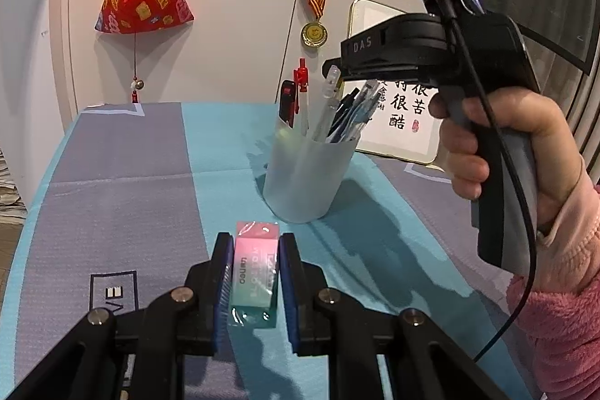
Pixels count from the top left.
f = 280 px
Query: teleop here, will the pen holder at pixel 307,171 fit between the pads at 200 mm open?
Result: Yes
Query: In this picture, how far from the camera is the pen holder at pixel 307,171?
Result: It's about 229 mm away.
